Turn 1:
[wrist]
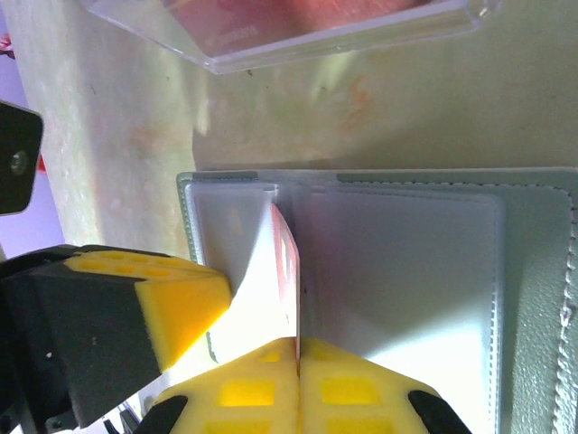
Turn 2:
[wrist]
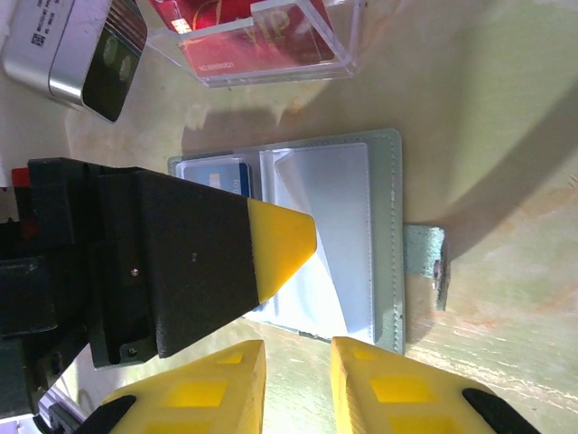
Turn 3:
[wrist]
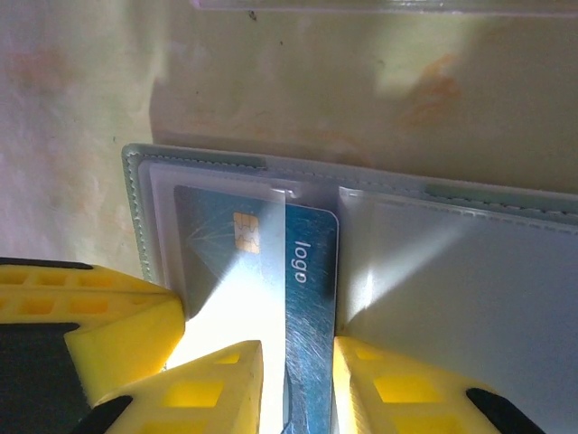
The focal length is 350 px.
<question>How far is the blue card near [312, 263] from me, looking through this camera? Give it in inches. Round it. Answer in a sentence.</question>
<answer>The distance from the camera to the blue card near [312, 263] is 4 inches.</answer>
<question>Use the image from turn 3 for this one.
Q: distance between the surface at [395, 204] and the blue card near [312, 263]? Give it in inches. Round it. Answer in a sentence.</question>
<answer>Measured in 3D, the distance from the surface at [395, 204] to the blue card near [312, 263] is 1 inch.</answer>
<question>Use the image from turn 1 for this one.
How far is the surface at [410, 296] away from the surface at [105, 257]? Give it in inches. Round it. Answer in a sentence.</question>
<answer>The distance from the surface at [410, 296] to the surface at [105, 257] is 5 inches.</answer>
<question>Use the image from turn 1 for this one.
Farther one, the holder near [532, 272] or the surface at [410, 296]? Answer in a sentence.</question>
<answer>Of the two, the holder near [532, 272] and the surface at [410, 296], the farther is the surface at [410, 296].</answer>
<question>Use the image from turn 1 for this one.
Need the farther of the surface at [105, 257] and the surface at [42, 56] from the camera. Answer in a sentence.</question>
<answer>Out of the surface at [105, 257] and the surface at [42, 56], the one further from the camera is the surface at [42, 56].</answer>
